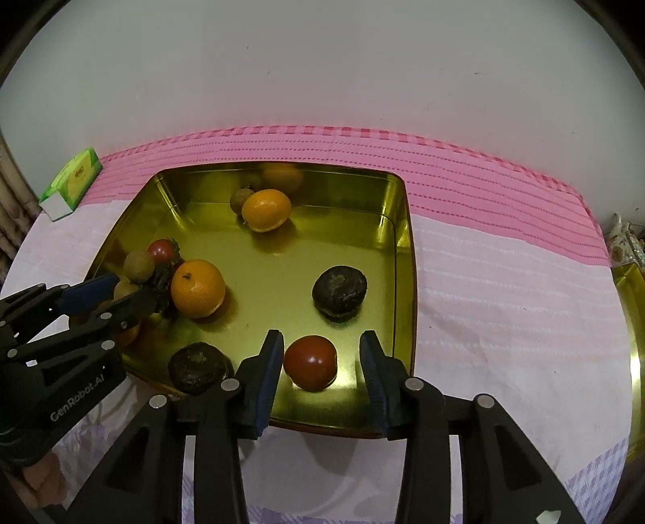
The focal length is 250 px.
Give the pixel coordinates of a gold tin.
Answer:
(403, 258)

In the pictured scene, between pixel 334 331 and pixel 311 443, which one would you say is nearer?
pixel 311 443

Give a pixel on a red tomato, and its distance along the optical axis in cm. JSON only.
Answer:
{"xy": [311, 362], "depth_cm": 12.6}

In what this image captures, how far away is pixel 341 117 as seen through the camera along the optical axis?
291 mm

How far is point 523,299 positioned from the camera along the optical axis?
166 millimetres

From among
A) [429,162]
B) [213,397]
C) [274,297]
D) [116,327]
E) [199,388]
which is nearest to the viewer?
[213,397]

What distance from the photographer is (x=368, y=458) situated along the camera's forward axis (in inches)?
4.63

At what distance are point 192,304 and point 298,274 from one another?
0.08 meters

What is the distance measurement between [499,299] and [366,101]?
0.28 metres

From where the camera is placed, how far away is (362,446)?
122mm

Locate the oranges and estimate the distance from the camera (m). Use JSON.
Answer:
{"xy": [198, 288], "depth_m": 0.148}

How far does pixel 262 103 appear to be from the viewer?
286 mm

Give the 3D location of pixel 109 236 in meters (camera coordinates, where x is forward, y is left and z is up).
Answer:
(0.153, 0.179, 0.032)

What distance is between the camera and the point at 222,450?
0.05m

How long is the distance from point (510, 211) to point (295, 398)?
0.29m

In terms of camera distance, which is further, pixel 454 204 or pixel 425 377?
pixel 454 204

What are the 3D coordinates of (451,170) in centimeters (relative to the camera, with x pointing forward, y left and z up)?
(25.3, -15.9, 12.5)

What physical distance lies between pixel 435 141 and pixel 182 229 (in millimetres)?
332

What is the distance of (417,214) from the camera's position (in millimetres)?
219

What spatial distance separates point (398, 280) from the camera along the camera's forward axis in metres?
0.17
